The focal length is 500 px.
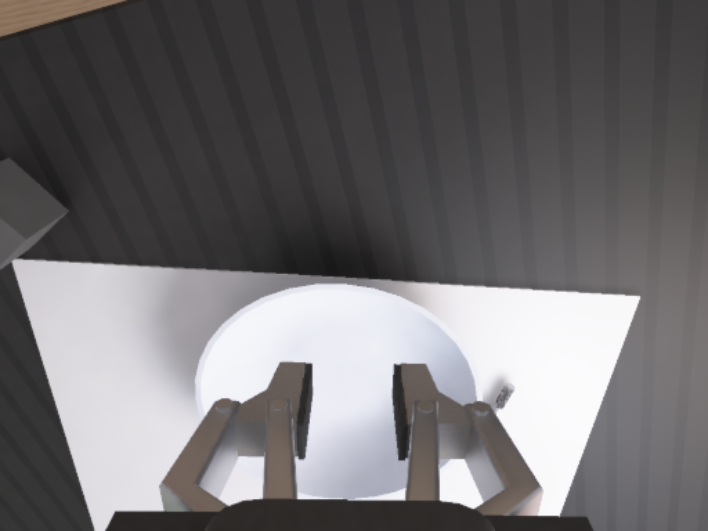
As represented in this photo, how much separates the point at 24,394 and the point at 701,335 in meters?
0.40

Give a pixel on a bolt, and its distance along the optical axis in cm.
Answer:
(504,398), 29.1 cm

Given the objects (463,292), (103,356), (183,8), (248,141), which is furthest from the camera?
(103,356)

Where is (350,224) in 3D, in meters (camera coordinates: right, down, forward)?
(-0.002, -0.021, 0.252)

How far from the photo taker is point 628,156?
23.1 centimetres

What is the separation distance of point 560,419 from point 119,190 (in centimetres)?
28.3

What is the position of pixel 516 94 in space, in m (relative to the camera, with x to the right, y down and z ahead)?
(0.072, -0.075, 0.220)

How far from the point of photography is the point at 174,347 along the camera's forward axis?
11.47 inches

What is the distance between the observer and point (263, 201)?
248 mm

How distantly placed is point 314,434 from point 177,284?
12.5cm

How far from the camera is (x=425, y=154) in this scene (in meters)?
0.23

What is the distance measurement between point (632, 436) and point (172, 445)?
295 mm

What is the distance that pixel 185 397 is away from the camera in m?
0.31

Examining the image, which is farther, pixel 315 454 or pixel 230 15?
pixel 315 454

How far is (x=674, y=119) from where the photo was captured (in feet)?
0.73

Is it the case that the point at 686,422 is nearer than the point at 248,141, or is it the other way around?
the point at 248,141

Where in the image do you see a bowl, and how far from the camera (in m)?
(343, 378), 0.292 m

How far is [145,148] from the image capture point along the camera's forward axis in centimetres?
23.8

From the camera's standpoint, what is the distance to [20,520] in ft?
1.23
